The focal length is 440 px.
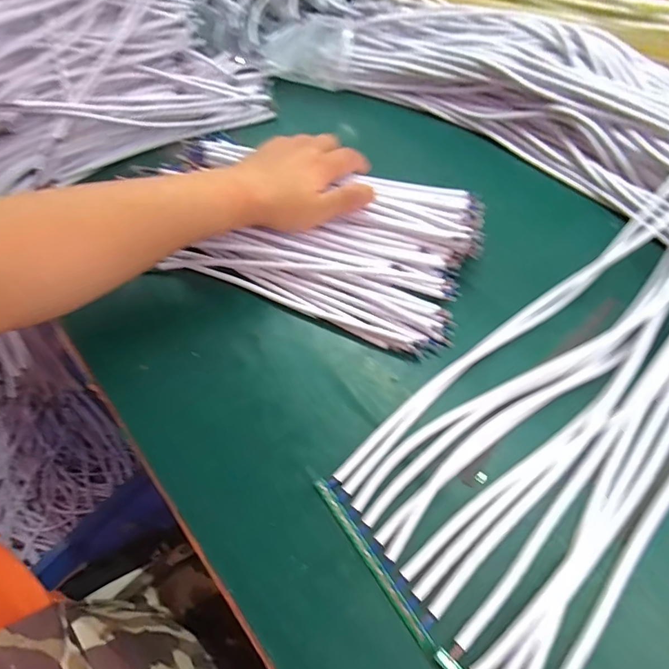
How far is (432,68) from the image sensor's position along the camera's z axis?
0.556 meters

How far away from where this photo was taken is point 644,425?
314mm

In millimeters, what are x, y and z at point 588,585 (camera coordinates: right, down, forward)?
(157, 155, 262)

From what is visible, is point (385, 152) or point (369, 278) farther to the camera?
point (385, 152)

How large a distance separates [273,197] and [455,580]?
32.6 cm

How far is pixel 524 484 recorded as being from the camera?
299 millimetres

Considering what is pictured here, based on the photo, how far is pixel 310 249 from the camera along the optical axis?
15.82 inches

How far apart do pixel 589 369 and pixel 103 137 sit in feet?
1.906

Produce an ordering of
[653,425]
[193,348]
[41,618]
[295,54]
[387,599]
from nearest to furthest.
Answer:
[41,618] < [387,599] < [653,425] < [193,348] < [295,54]

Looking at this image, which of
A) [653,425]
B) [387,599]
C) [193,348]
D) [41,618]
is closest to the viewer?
[41,618]

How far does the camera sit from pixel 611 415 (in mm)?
319

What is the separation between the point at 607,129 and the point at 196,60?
49.8 centimetres

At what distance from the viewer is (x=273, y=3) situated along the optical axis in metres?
0.692

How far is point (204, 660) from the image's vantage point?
323mm

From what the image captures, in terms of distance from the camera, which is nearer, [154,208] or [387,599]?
[387,599]

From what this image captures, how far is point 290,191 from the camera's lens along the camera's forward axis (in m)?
0.394

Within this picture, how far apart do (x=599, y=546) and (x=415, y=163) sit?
463 mm

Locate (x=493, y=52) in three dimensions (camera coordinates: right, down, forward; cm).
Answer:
(18.6, -32.8, 51.9)

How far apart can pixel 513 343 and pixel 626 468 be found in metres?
0.122

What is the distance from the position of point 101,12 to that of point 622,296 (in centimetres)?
63.7

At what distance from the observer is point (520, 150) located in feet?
1.663

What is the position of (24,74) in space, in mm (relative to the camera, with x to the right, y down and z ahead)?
(-332, -278, 493)
